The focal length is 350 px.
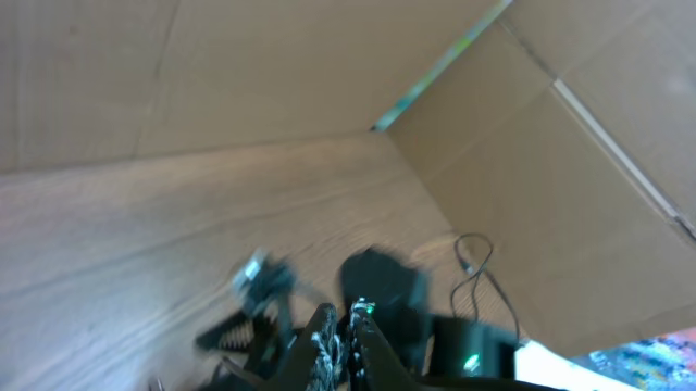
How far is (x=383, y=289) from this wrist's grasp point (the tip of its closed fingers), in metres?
0.172

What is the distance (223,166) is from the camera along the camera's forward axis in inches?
27.07

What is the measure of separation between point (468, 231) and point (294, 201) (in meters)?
0.552

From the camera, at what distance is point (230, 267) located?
1.904 feet

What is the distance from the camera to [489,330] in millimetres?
309

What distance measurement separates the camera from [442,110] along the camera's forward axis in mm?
1022

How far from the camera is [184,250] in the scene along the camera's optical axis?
551 millimetres

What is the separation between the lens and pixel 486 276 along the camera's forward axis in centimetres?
101.4

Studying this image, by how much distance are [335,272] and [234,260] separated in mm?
203

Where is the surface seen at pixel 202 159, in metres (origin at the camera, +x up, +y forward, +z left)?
(0.070, 0.668, 0.277)

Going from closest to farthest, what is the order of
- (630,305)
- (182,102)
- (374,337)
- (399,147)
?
(374,337) < (182,102) < (630,305) < (399,147)

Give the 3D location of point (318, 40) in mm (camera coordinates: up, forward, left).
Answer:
(269, 609, 54)

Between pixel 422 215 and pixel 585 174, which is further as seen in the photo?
pixel 422 215

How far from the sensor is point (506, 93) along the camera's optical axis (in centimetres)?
90.6

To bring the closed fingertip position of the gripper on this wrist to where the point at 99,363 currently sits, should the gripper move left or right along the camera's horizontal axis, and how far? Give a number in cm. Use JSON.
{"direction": "left", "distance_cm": 29.6}

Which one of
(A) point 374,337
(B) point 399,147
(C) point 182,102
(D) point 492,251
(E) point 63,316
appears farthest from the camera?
(B) point 399,147

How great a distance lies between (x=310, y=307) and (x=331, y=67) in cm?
45.9

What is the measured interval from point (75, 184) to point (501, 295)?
1.013m

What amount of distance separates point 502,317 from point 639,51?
694 mm

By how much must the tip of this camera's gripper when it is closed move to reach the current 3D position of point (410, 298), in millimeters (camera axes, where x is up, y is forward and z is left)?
(-41, 162, -46)

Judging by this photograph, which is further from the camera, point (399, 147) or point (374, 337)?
point (399, 147)

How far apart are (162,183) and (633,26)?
98.0 cm

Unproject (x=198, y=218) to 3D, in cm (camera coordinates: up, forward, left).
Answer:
(-3.8, 59.5, 25.4)

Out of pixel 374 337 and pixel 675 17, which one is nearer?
pixel 374 337

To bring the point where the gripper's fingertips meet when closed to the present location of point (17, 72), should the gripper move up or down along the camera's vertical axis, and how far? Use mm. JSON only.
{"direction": "up", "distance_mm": 167}

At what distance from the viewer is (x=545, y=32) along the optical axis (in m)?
0.830

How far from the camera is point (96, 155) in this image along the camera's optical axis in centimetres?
53.7
